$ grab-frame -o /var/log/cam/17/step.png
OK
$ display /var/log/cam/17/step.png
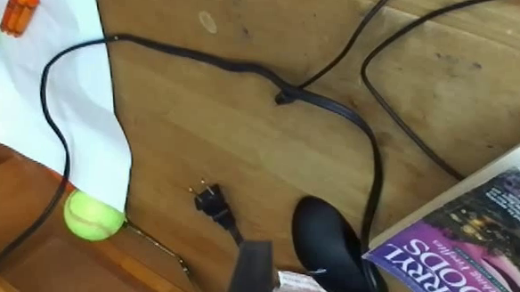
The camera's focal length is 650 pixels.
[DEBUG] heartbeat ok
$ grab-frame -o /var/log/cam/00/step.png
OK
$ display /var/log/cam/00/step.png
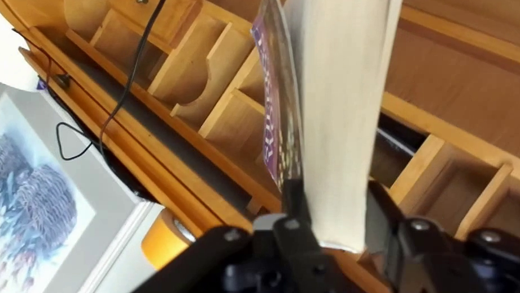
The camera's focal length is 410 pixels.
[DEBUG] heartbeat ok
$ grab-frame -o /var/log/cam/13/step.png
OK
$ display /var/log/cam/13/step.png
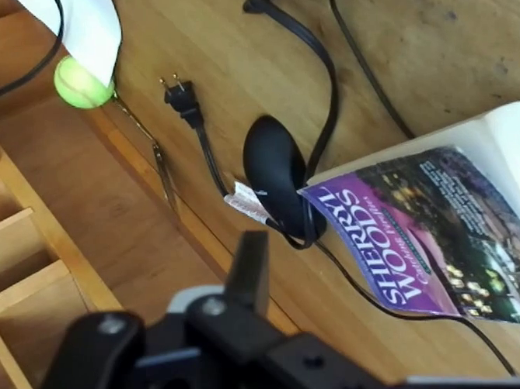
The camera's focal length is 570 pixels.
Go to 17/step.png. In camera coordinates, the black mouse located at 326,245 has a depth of 0.490 m.
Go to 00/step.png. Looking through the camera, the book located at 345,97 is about 0.159 m away.
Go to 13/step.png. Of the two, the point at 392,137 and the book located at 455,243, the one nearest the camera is the book located at 455,243.
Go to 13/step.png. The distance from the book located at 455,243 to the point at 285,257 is 0.296 m.
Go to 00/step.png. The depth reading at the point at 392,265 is 0.136 m.
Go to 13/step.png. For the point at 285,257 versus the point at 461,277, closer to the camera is the point at 461,277.
